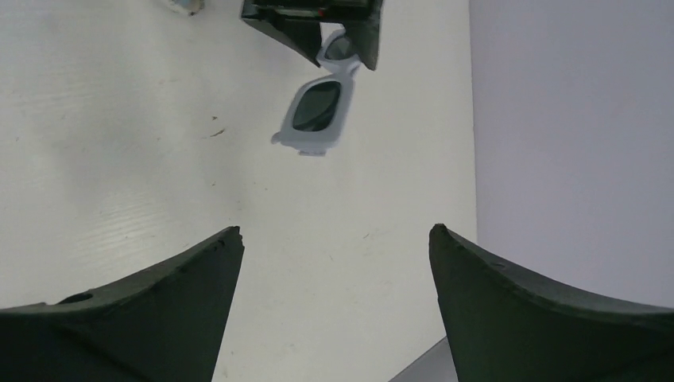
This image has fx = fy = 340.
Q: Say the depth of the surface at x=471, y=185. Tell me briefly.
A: I'd say 65.5 cm.
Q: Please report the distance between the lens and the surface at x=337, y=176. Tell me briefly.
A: The depth is 47.3 cm.
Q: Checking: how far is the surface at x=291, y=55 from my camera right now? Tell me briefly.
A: Looks like 40.8 cm.
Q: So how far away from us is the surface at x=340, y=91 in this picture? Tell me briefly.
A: 23.2 cm, roughly.
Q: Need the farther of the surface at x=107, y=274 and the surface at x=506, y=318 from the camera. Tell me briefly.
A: It would be the surface at x=107, y=274.
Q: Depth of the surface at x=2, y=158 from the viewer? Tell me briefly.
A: The camera is 27.8 cm from the surface at x=2, y=158.
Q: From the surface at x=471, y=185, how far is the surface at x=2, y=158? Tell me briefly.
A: It comes to 65.1 cm.
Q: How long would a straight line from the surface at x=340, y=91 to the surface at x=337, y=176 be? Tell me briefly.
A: Best guess: 24.5 cm.
